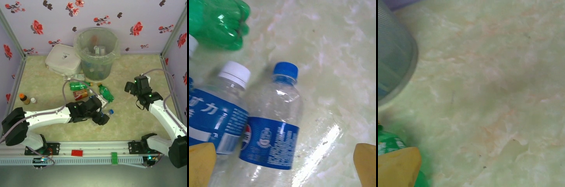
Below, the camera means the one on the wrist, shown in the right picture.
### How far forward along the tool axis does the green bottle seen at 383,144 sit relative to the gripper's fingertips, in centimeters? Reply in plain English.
The green bottle seen at 383,144 lies ahead of the gripper tips, along the gripper axis, by 9.8 cm.

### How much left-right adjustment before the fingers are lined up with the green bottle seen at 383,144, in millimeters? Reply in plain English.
For the fingers to line up with the green bottle seen at 383,144, the hand should shift 161 mm to the left.

